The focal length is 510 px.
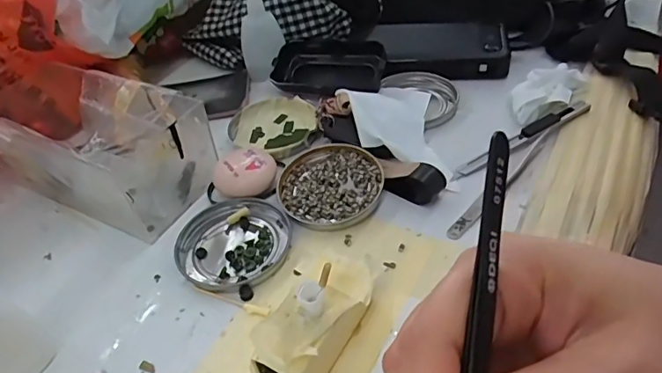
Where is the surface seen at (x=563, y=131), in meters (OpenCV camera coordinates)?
(0.186, -0.044, 0.405)

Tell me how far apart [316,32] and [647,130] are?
0.311 meters

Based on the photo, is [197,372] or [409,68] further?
[409,68]

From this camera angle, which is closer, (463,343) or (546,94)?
(463,343)

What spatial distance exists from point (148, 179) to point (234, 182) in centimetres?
6.2

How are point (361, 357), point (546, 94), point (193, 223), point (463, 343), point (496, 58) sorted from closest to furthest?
point (463, 343)
point (361, 357)
point (193, 223)
point (546, 94)
point (496, 58)

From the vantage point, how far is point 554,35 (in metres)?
0.503

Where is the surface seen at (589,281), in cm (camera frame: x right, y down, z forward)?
(7.8, 2.9, 15.2)

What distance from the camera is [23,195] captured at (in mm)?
426

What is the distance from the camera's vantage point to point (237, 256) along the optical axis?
34.8 centimetres

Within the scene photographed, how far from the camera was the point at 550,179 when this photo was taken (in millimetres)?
372

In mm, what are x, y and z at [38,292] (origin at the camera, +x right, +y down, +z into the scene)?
(-200, 72, 346)

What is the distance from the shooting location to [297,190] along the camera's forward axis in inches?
15.25

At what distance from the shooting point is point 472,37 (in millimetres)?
501

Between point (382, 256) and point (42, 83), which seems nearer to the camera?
point (382, 256)

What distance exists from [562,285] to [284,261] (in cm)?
21.9

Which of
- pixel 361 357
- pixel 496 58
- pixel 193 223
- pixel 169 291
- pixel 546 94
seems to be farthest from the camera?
pixel 496 58

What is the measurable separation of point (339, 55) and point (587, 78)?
0.734 ft

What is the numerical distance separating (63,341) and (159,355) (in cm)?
6.6

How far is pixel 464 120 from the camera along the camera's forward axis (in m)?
0.436

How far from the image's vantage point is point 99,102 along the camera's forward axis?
424 mm

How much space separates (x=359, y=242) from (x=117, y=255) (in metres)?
0.174

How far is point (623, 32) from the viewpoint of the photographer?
1.605ft
